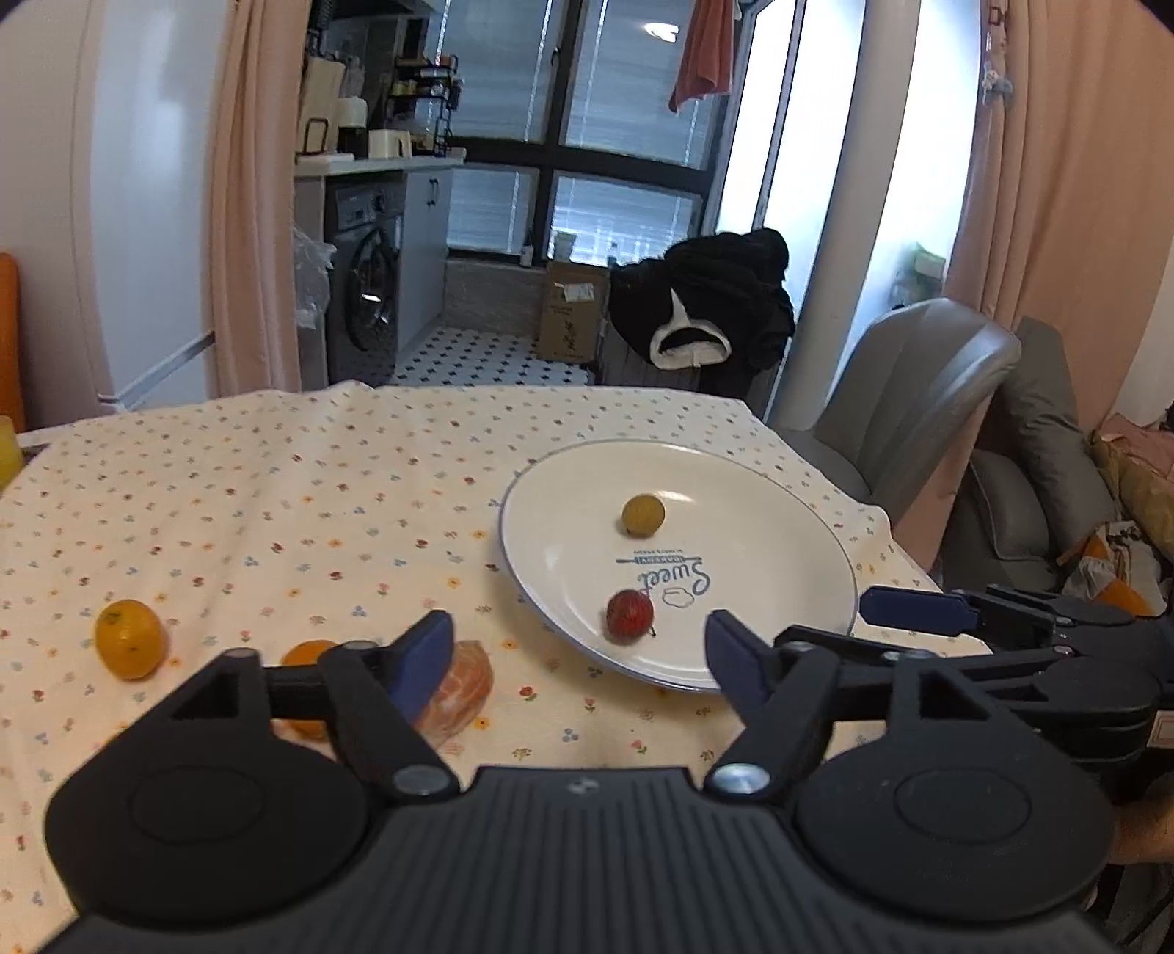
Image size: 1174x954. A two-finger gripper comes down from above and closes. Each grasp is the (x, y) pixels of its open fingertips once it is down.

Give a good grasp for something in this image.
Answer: [[599, 525], [677, 527]]

